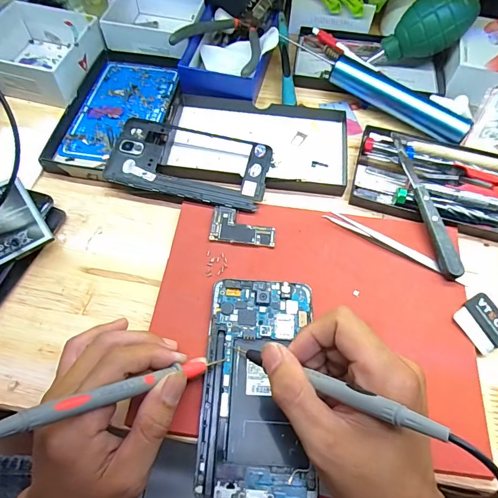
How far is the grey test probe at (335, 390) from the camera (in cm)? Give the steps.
Edge pixels: (246, 356), (448, 434)
Real size: about 12.5 cm
Size in pixels = sqrt((448 - 246)^2 + (434 - 356)^2) = 217 px
Focal length: about 370 px
Distance from the camera = focal length * real size / size in pixels = 370 * 12.5 / 217 = 21.3 cm
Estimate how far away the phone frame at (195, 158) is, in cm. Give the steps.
Edge pixels: (112, 148), (265, 180)
Real size: about 14.7 cm
Size in pixels = sqrt((265 - 112)^2 + (180 - 148)^2) = 156 px
Distance from the camera = focal length * real size / size in pixels = 370 * 14.7 / 156 = 34.9 cm
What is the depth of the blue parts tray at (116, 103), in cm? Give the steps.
Edge pixels: (150, 56), (77, 177)
Real size: about 15.1 cm
Size in pixels = sqrt((150 - 77)^2 + (177 - 56)^2) = 141 px
Distance from the camera = focal length * real size / size in pixels = 370 * 15.1 / 141 = 39.6 cm
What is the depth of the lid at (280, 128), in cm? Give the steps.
Edge pixels: (168, 121), (347, 142)
Real size: about 18.3 cm
Size in pixels = sqrt((347 - 168)^2 + (142 - 121)^2) = 180 px
Distance from the camera = focal length * real size / size in pixels = 370 * 18.3 / 180 = 37.6 cm
